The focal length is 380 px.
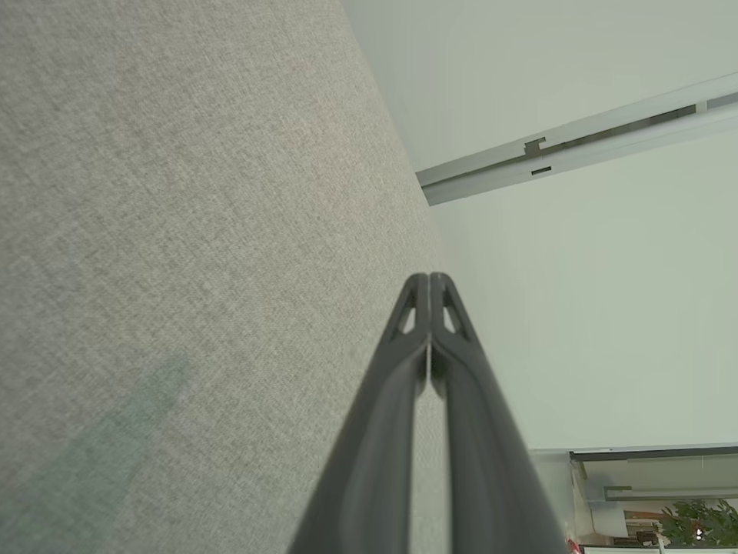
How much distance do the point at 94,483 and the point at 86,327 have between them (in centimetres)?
4.8

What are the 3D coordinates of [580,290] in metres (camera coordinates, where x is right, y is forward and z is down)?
(0.448, 0.739, 0.029)

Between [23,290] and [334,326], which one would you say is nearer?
[23,290]

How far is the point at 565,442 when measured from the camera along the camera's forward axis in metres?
1.04

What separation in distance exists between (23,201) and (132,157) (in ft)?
0.12

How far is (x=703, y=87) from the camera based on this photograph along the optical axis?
471 mm

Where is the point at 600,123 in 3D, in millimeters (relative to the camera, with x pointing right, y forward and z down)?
(375, 549, -250)

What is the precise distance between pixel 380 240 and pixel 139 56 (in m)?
0.18

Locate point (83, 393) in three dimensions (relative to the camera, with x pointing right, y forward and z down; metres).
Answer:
(-0.087, 0.124, 0.036)

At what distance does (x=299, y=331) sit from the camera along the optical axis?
0.652ft

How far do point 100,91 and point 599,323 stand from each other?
88.2cm

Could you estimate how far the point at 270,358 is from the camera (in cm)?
18.1

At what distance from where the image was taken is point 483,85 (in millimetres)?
572

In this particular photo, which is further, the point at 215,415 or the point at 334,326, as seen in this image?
the point at 334,326

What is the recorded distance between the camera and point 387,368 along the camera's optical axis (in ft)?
0.23

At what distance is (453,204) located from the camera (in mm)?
724

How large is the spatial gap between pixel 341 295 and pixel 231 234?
7.9cm

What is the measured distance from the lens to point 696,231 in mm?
573

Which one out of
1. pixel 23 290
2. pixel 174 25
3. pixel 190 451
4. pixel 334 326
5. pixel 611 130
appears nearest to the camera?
pixel 23 290

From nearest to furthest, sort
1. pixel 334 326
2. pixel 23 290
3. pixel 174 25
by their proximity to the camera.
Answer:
1. pixel 23 290
2. pixel 174 25
3. pixel 334 326

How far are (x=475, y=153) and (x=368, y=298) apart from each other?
0.49 meters

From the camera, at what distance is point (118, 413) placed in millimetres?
130

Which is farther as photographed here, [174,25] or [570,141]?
[570,141]
